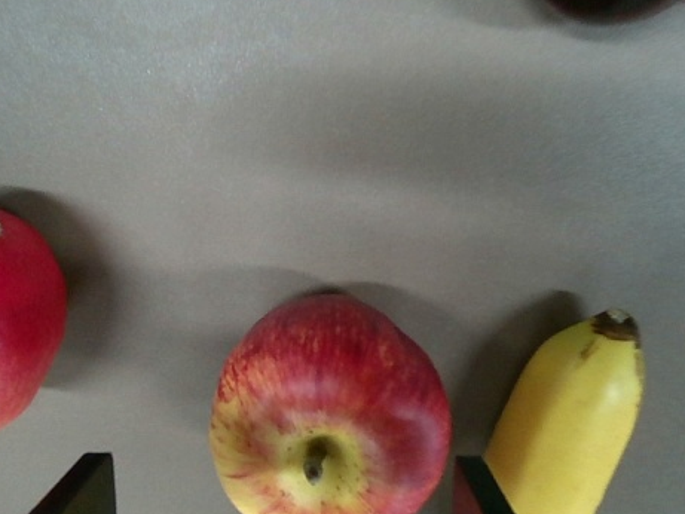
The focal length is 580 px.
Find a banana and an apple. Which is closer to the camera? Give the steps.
Banana: pixel (569, 419), depth ≈ 18.4 cm
Apple: pixel (330, 419), depth ≈ 15.5 cm
Compare the depths: 15.5 < 18.4
Closer: apple
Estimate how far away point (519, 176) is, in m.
0.20
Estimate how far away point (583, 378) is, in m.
0.18
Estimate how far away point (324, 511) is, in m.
0.16
